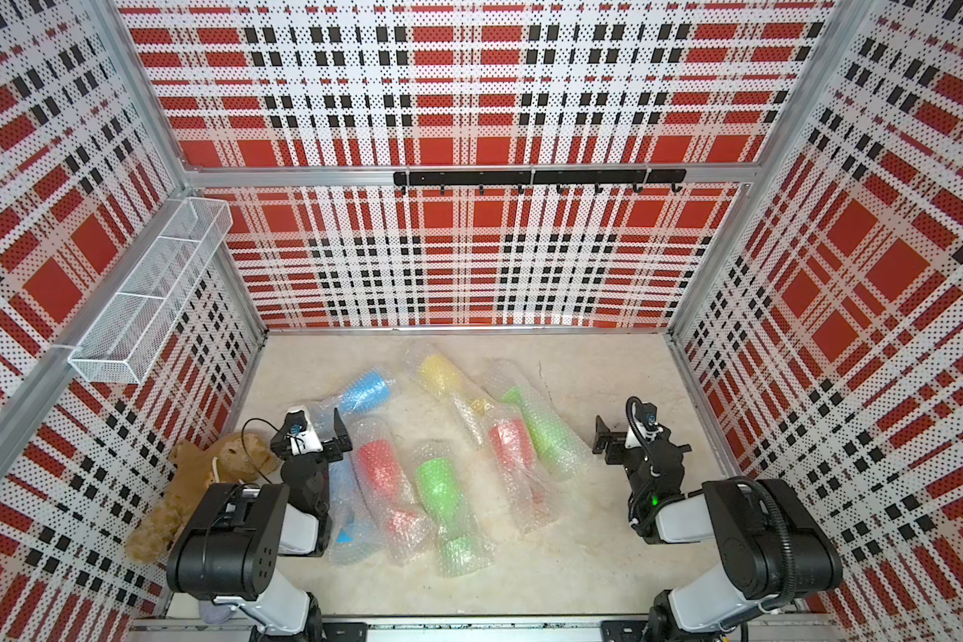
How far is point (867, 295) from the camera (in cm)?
70.3
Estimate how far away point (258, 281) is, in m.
1.15
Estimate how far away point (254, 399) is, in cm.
111.1
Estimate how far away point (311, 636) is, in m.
0.67
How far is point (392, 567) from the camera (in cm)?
83.5
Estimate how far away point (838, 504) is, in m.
0.76
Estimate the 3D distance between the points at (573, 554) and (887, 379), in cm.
58.0
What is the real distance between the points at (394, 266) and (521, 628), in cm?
85.1
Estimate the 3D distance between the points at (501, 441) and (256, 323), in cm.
77.2
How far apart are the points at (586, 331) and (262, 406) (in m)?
0.91
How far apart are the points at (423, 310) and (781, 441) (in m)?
0.90
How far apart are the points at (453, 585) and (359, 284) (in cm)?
76.7
